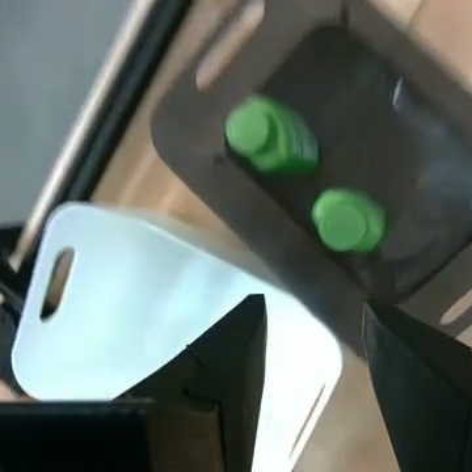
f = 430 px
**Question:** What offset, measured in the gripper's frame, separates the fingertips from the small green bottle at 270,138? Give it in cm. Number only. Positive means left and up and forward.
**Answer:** [+1.3, +3.2, +11.1]

